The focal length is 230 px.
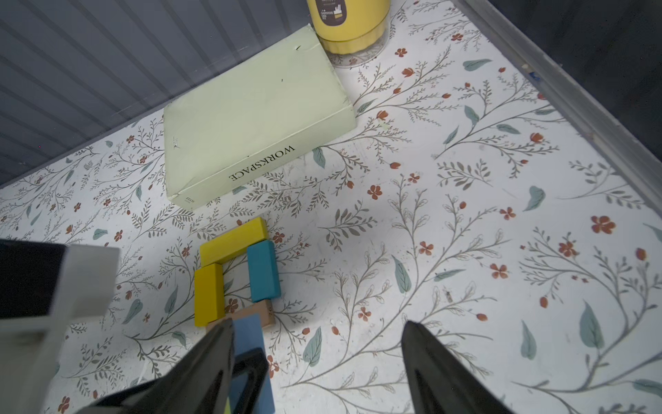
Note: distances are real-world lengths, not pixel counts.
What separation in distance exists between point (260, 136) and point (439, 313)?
276 millimetres

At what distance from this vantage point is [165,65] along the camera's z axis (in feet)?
1.503

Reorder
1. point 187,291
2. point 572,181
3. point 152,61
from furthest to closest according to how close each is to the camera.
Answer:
point 152,61 → point 187,291 → point 572,181

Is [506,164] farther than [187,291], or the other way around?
[187,291]

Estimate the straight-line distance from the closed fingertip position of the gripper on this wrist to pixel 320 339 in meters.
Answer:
0.160

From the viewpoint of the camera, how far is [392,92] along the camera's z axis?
0.323 metres

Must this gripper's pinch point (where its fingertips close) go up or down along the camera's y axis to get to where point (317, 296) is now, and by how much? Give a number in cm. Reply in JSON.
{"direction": "down", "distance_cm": 4.3}

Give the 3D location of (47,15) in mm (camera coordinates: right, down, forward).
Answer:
(-426, -273, 359)

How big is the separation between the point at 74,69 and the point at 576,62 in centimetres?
79.7

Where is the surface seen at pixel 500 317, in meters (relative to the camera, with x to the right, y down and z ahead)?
(0.157, 0.093, 0.202)

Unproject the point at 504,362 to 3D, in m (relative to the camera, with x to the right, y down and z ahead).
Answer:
(0.152, 0.122, 0.190)

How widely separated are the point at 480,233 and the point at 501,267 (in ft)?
0.108

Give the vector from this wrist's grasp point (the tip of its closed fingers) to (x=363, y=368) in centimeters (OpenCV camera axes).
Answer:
(3.9, 9.3, 12.1)

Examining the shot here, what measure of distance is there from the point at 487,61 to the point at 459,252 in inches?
9.41

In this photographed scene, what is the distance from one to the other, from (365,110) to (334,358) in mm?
285

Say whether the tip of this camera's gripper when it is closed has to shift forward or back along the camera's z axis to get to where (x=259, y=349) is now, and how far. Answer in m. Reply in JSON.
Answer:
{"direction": "forward", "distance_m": 0.057}

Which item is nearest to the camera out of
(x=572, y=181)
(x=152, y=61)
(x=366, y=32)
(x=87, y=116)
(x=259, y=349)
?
(x=259, y=349)

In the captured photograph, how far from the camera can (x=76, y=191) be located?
0.445m

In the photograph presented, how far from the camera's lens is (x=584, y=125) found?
24.0 centimetres

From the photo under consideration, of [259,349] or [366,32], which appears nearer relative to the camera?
[259,349]

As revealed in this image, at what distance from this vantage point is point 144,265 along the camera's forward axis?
1.093ft

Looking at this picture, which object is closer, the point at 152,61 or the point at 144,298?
the point at 144,298

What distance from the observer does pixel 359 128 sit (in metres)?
0.317

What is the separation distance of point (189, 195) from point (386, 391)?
312 millimetres

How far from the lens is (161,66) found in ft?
1.503

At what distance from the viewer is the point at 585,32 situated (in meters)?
0.280

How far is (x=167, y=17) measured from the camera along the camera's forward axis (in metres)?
0.398
